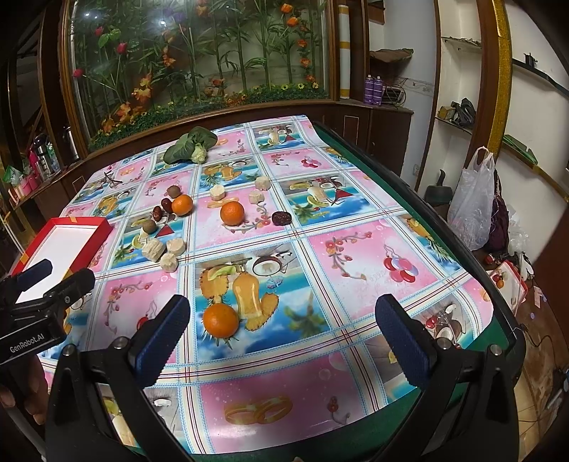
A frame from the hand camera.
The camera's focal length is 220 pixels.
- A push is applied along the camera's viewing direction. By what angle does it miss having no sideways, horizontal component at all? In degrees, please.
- 50°
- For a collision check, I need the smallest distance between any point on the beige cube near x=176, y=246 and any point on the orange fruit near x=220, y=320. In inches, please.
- 4.2 inches
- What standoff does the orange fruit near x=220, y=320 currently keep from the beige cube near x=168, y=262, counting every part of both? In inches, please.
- 3.5 inches
